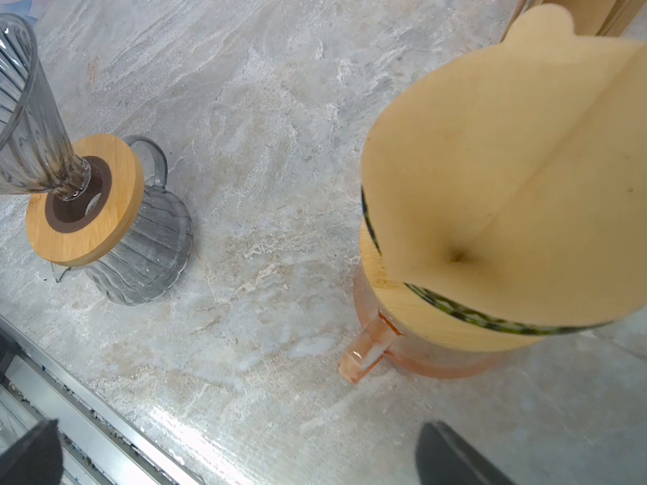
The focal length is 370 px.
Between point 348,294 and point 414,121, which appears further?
point 348,294

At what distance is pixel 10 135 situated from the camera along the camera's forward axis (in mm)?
150

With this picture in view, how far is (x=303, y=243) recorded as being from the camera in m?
0.320

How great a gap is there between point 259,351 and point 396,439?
11.1cm

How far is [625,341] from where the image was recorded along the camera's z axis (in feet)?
0.892

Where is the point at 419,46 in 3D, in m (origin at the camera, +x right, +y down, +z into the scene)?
(0.085, -0.174, 0.371)

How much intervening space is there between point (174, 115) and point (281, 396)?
30.6cm

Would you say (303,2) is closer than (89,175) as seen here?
No

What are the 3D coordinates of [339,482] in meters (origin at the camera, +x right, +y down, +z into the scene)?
(0.007, 0.152, 0.260)

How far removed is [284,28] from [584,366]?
38.6cm

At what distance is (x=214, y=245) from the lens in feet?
1.086

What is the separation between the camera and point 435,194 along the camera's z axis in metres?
0.180

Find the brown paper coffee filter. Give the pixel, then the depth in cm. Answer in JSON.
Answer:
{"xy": [538, 177], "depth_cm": 17.0}

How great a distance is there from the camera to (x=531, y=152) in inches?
6.64

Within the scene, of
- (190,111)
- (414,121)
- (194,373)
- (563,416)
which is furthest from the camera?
(190,111)

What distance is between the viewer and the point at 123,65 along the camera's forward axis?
43.9 cm

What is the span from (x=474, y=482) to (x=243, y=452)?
231mm

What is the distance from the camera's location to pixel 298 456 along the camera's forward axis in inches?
10.52
